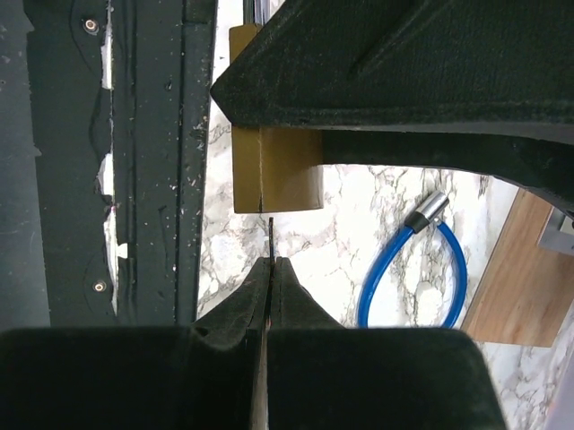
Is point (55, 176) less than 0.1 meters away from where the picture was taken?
no
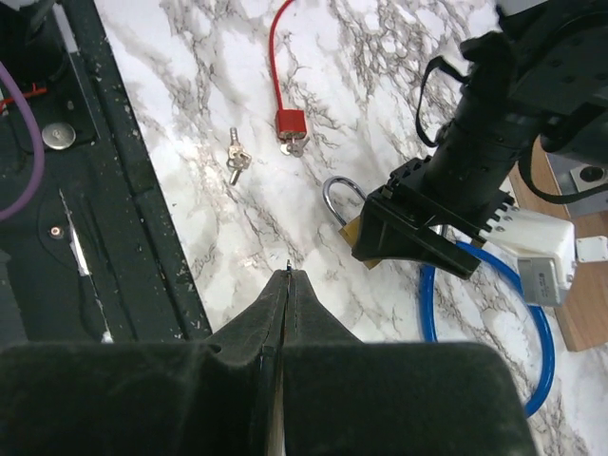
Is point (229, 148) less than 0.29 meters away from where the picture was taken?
no
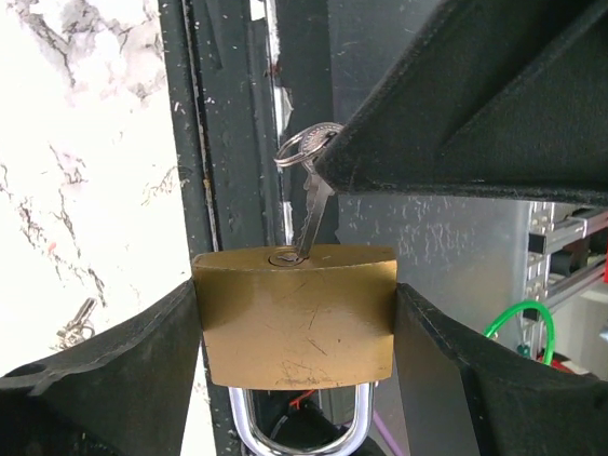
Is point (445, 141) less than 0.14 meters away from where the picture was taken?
yes
